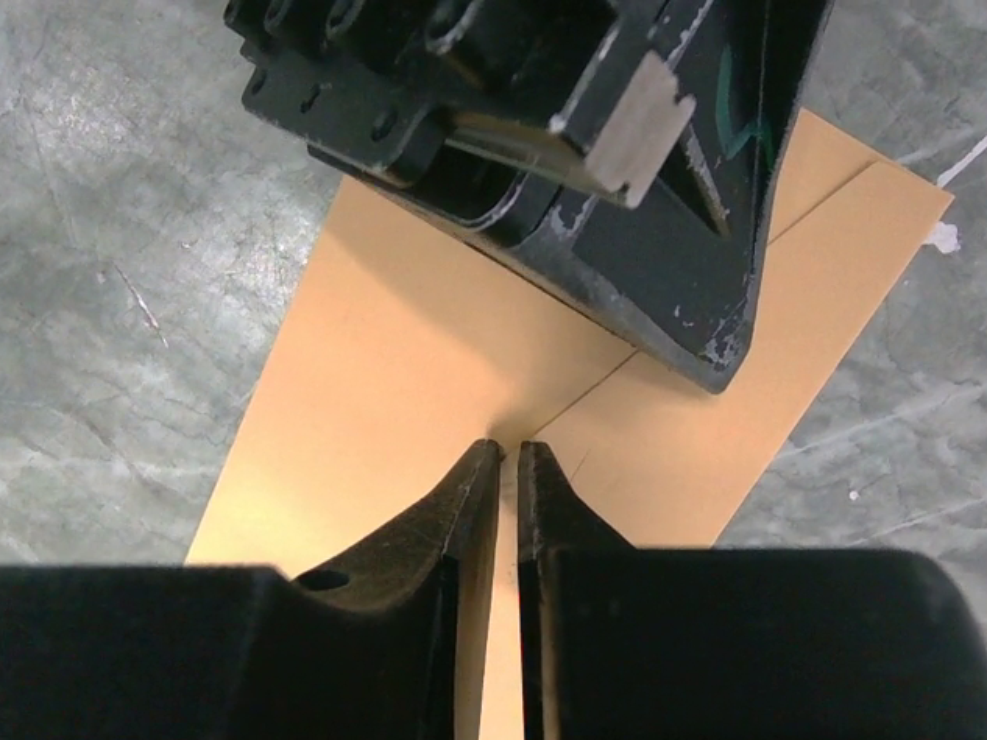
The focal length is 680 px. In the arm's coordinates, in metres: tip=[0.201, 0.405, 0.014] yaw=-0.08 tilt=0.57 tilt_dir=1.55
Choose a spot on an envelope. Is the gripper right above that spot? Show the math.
Envelope: pixel (429, 357)
Where the gripper would land: (512, 445)
Error right in the picture ≈ -0.018 m
Error up in the picture ≈ 0.021 m
Picture right, in the arm's axes = (cos(yaw), sin(yaw)) = (cos(-0.08), sin(-0.08)) = (0.997, -0.080)
Picture up, in the arm's axes = (-sin(yaw), cos(yaw)) = (0.080, 0.997)
Move = error right × picture right + error up × picture up = -0.018 × (0.997, -0.080) + 0.021 × (0.080, 0.997) = (-0.016, 0.022) m
Goal = tip + move = (0.201, 0.405) + (-0.016, 0.022) = (0.185, 0.427) m
Length of the move = √((-0.016)² + 0.022²) = 0.027 m
Lined up (within 0.02 m)? 0.027 ≥ 0.02, so no
